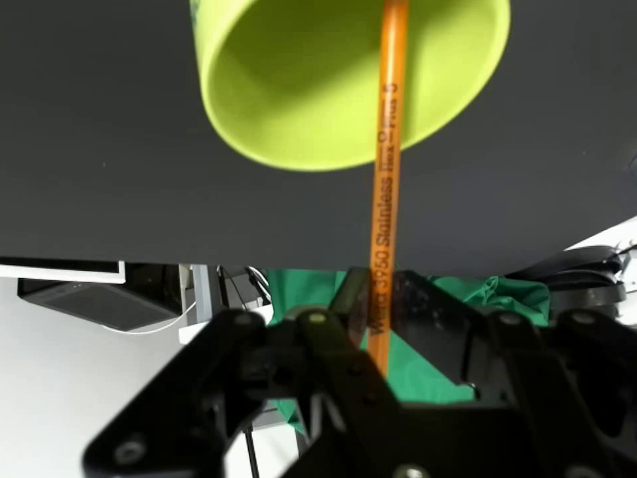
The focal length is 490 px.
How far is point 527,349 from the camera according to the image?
0.111 metres

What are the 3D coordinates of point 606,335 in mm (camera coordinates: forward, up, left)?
(124, -24, -71)

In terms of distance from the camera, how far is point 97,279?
1.073 m

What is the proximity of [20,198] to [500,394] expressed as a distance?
0.318 meters

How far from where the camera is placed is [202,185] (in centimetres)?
34.6

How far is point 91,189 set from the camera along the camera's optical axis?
1.058 feet

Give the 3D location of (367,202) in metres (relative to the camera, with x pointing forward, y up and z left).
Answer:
(0.422, 0.032, -0.042)

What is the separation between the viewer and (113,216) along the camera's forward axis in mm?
358

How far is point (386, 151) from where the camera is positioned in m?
0.154

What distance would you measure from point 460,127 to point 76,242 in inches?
12.08

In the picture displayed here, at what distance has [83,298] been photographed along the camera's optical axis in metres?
1.266

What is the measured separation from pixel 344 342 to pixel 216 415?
3.5 cm

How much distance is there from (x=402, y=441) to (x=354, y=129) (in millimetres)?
132

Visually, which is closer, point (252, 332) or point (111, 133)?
point (252, 332)

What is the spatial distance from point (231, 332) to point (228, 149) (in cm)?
21.3

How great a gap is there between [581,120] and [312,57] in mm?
267

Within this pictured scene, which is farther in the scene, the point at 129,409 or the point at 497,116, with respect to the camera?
the point at 497,116

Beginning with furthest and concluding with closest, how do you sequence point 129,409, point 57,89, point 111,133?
point 111,133
point 57,89
point 129,409

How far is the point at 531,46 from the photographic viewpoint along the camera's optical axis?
11.28 inches

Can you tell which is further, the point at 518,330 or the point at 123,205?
the point at 123,205

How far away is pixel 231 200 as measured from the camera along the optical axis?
373mm

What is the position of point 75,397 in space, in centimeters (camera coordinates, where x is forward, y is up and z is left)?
(149.7, -49.9, 76.4)

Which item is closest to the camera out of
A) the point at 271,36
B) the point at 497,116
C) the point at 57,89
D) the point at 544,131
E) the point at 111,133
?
the point at 271,36
